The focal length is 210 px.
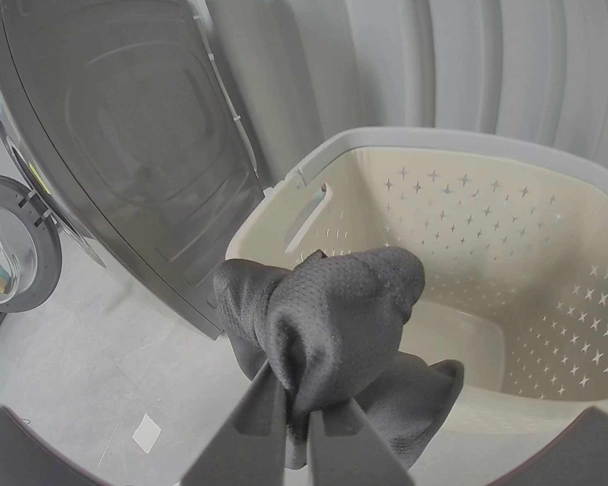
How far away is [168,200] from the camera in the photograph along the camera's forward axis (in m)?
0.329

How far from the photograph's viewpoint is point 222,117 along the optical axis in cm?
41.6

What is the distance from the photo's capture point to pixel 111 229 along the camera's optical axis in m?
0.242

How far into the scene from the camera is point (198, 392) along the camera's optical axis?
400 mm

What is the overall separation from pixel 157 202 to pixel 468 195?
1.540 ft

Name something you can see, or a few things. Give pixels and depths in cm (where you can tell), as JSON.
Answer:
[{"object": "dark cloth", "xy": [333, 321]}, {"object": "basket", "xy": [474, 143], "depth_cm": 20.3}]

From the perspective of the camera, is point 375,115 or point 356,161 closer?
point 356,161

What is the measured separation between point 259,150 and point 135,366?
2.573 ft

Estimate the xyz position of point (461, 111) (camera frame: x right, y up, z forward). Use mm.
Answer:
(412, 338, 429)

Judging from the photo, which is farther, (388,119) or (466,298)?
(388,119)

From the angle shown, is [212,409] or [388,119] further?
[388,119]

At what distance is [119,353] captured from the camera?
0.507m

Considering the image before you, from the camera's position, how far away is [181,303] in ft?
1.220

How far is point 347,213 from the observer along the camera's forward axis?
1.052 ft

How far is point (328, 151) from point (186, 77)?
1.087 feet

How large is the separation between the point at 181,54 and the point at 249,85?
26.9 centimetres

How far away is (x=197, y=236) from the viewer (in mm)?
396

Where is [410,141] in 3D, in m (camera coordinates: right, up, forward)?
(0.138, 0.129, 0.245)
